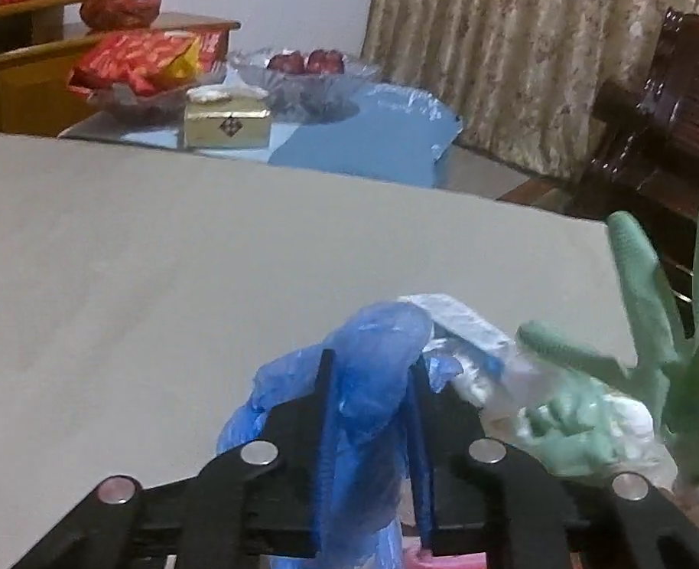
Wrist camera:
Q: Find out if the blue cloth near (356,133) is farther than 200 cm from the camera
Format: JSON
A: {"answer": false}
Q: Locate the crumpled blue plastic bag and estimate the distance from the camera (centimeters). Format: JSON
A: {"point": [362, 386], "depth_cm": 11}
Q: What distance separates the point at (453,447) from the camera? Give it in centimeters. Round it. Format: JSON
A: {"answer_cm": 8}
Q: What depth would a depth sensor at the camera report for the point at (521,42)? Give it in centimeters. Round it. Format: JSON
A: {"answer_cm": 189}
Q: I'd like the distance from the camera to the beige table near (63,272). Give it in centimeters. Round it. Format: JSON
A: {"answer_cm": 35}
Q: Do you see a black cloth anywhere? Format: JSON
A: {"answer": false}
